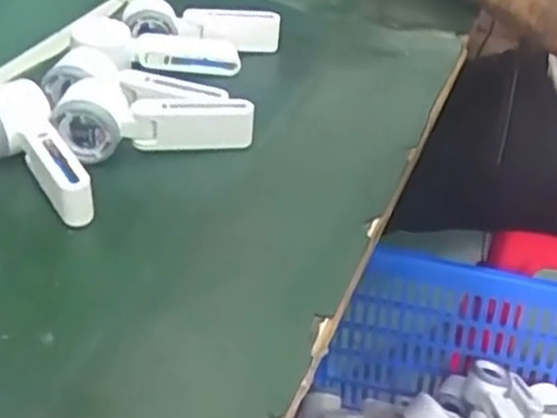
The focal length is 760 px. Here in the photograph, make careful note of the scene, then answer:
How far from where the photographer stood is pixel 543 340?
3.546ft

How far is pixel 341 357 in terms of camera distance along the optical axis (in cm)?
123.2

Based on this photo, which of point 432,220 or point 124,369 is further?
point 432,220

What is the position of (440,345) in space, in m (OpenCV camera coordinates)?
(0.246, 0.207, 1.157)

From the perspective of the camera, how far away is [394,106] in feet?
2.51

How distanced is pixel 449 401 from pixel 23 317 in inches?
30.28

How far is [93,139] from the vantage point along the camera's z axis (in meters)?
0.65

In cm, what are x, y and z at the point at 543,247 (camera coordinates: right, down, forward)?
(37.0, 5.4, 105.3)

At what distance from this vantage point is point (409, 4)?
3.143 ft

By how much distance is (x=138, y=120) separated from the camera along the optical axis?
651 mm

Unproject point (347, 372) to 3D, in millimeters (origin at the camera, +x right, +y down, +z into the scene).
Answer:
(113, 263, 1244)

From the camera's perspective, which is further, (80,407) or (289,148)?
(289,148)

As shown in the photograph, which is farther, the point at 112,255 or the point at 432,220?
the point at 432,220

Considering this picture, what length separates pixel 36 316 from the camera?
0.52m

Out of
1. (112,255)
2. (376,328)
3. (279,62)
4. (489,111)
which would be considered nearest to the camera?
(112,255)

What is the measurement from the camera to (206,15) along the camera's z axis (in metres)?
0.80

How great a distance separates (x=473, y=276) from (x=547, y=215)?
130 mm

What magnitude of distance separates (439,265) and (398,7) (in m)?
0.35

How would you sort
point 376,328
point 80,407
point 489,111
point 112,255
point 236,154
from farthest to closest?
point 376,328, point 489,111, point 236,154, point 112,255, point 80,407

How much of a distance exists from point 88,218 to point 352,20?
1.500 ft

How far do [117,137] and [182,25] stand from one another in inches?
7.99

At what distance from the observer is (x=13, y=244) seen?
580 millimetres

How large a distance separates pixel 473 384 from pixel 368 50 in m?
0.53
